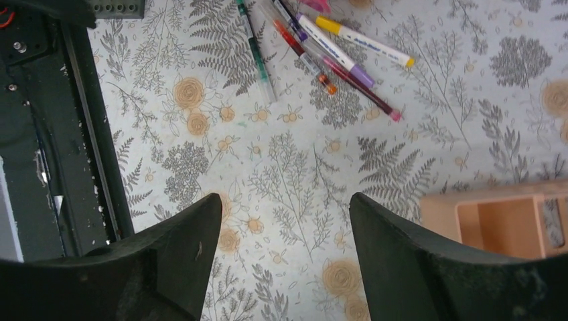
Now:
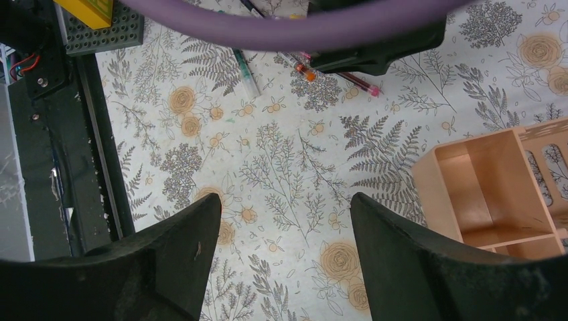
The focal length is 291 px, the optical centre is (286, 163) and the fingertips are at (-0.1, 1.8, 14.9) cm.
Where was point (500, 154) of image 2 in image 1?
[512, 208]
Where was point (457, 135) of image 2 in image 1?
[468, 172]
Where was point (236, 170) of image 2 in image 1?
[244, 178]
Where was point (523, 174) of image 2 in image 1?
[530, 227]
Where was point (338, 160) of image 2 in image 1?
[350, 182]
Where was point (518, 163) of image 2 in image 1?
[529, 217]
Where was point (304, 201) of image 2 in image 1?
[312, 218]
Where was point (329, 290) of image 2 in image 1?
[328, 303]
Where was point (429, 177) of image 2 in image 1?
[439, 216]
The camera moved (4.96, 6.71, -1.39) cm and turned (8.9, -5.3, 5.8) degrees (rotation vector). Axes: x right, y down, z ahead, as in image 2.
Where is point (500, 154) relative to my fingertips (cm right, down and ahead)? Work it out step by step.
In image 1: (512, 208)
Lens distortion: small
Corrected for the turn = (512, 208) rotated by (-8.9, 5.3, -5.8) degrees = (574, 234)
Disparity in y = 234 - 154 = 80 px
Pixels from centre = 234 - 163 = 71 px
Depth = (focal length × move down - pixels from centre × move ahead) / disparity = (291 × 6.71 - 71 × (-1.39)) / 80 = (1952.61 - (-98.69)) / 80 = 2051.3 / 80 = 25.6 cm
Right of the camera ≈ 19.0 cm
Down from the camera ≈ -0.8 cm
From the fingertips = (right, down, depth) - fingertips = (19.0, -0.8, 25.6) - (-0.1, 1.8, 14.9) = (19.1, -2.6, 10.7) cm
Between the fingers? no
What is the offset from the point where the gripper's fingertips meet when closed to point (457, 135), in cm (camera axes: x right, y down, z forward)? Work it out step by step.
In image 1: (468, 172)
Lens distortion: small
Corrected for the turn = (468, 172) rotated by (-8.9, 5.3, -5.8) degrees = (513, 198)
Disparity in y = 198 - 135 = 63 px
Pixels from centre = 198 - 163 = 35 px
Depth = (focal length × move down - pixels from centre × move ahead) / disparity = (291 × 6.71 - 35 × (-1.39)) / 63 = (1952.61 - (-48.65)) / 63 = 2001.26 / 63 = 31.8 cm
Right of the camera ≈ 19.0 cm
Down from the camera ≈ -3.1 cm
From the fingertips = (right, down, depth) - fingertips = (19.0, -3.1, 31.8) - (-0.1, 1.8, 14.9) = (19.1, -4.9, 16.9) cm
Between the fingers? no
